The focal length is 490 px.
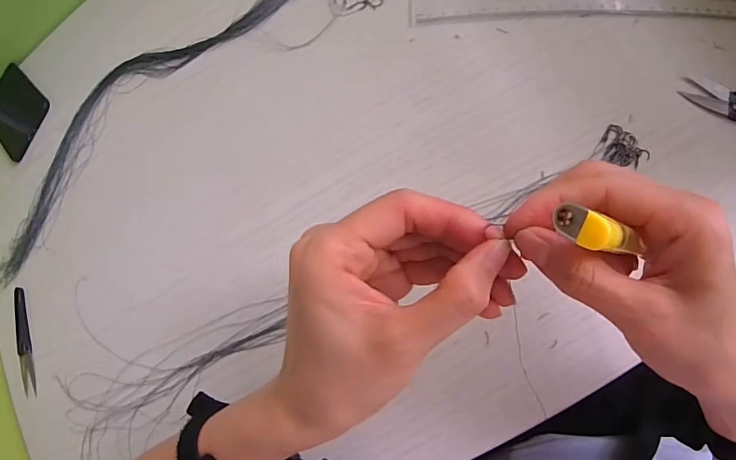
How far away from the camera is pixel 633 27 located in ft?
0.970

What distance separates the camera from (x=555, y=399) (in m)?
0.257

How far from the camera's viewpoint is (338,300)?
0.586 ft

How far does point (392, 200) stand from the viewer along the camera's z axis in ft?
0.603

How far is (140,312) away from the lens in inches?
13.77

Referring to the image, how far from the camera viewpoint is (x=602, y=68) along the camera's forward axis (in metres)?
0.296

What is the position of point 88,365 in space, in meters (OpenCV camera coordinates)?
(-0.244, 0.111, 0.357)

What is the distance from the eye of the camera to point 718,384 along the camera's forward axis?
0.496ft

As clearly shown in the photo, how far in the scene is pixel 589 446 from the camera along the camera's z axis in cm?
37.0

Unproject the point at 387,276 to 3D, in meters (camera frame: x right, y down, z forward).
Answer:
(0.008, 0.020, 0.214)

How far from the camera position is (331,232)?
18.2 centimetres

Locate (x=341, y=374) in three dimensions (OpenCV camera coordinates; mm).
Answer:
(-11, 55, 181)
